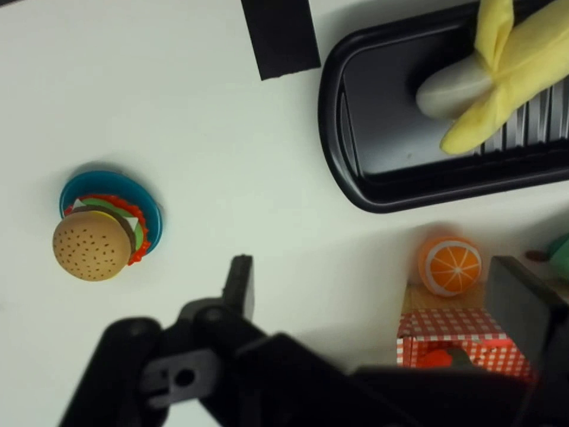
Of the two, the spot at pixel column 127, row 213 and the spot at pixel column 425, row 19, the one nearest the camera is the spot at pixel column 425, row 19.
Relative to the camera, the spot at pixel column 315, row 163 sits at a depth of 392 mm.
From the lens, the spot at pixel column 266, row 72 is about 357 mm away.
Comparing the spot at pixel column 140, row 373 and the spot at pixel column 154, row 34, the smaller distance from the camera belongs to the spot at pixel column 140, row 373.
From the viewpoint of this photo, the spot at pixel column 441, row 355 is 452 mm away.
